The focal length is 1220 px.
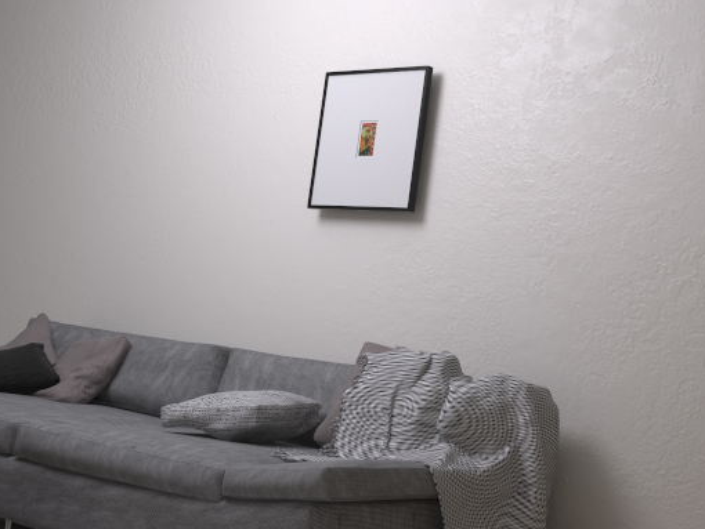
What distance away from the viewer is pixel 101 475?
13.1 ft

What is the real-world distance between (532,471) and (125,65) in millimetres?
3421

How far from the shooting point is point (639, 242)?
4032 millimetres

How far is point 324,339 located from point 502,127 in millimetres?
1171

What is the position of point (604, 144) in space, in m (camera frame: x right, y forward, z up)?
(0.87, 4.18, 0.42)

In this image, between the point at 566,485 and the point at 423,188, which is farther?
the point at 423,188

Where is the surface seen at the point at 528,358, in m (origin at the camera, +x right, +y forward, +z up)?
(0.62, 4.30, -0.33)

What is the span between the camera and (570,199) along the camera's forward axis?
4258 mm

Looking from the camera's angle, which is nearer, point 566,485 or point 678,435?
point 678,435

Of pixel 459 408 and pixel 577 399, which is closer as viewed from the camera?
pixel 459 408

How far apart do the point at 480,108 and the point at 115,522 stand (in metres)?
1.96

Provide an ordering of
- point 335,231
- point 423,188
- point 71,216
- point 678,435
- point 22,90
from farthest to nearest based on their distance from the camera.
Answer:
point 22,90 > point 71,216 > point 335,231 > point 423,188 > point 678,435

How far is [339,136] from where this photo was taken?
504 cm

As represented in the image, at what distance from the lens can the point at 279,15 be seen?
18.1 ft

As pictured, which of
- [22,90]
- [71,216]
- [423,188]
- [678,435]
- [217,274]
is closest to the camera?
[678,435]

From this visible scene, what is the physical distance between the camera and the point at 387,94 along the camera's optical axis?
488 cm

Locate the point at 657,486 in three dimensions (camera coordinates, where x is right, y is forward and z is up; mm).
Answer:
(975, 3866, -717)

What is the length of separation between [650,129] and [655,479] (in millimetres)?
1170

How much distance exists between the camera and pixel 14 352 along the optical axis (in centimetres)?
540

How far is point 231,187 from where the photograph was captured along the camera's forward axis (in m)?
5.59

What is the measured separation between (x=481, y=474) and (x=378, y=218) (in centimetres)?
148

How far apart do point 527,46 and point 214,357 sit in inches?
68.2

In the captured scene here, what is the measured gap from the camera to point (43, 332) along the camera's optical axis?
568 centimetres
